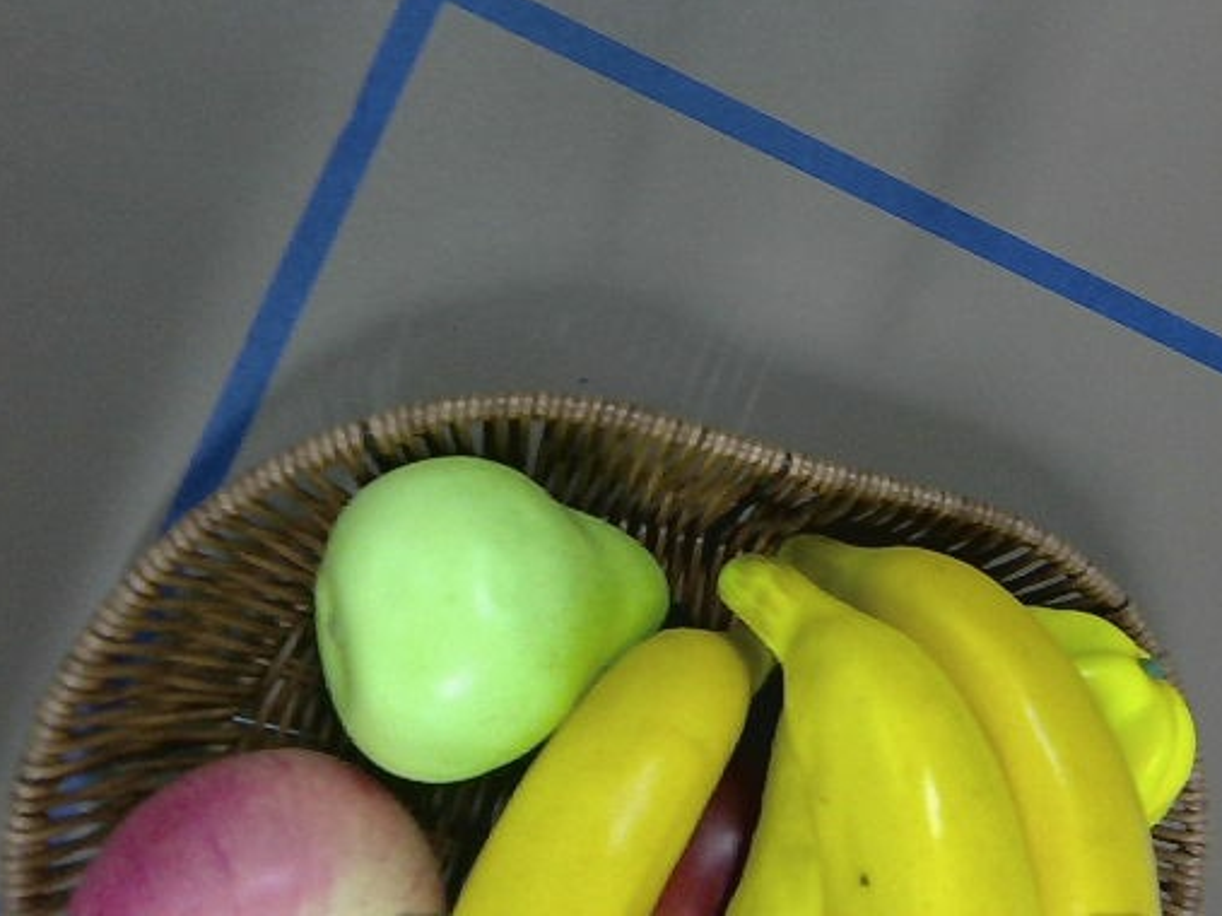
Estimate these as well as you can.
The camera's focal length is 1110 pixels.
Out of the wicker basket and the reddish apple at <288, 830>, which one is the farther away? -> the wicker basket
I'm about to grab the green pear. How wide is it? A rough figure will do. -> ~0.07 metres
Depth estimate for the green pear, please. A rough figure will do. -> ~0.23 metres
